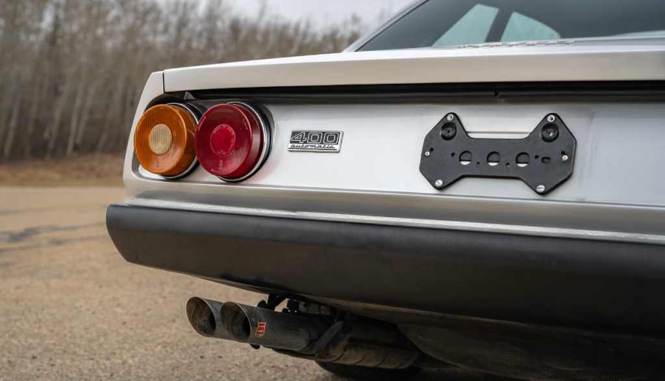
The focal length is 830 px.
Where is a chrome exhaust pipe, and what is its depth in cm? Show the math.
Pixel: (271, 327)
Edge pixels: (221, 319), (321, 335)
Size in the image = sqrt((321 - 221)**2 + (335 - 319)**2) = 101 px
True size ~ 15.3 cm
Distance from the camera = focal length * true size / size in the image = 830 * 15.3 / 101 = 125.7 cm
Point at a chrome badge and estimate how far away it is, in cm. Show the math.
Pixel: (315, 141)
Edge pixels: (288, 142), (341, 140)
Size in the image = sqrt((341 - 288)**2 + (142 - 140)**2) = 53 px
True size ~ 8.0 cm
Distance from the camera = focal length * true size / size in the image = 830 * 8.0 / 53 = 125.3 cm
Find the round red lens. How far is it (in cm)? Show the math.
Pixel: (230, 141)
Edge pixels: (230, 104), (230, 180)
Size in the image = 180 - 104 = 76 px
True size ~ 11.7 cm
Distance from the camera = focal length * true size / size in the image = 830 * 11.7 / 76 = 127.8 cm
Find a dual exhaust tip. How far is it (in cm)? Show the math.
Pixel: (304, 335)
Edge pixels: (187, 315), (418, 353)
Size in the image = sqrt((418 - 187)**2 + (353 - 315)**2) = 234 px
True size ~ 37.1 cm
Distance from the camera = focal length * true size / size in the image = 830 * 37.1 / 234 = 131.6 cm
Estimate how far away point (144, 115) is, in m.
1.380
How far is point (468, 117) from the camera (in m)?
1.177
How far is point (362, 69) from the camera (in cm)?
121.4
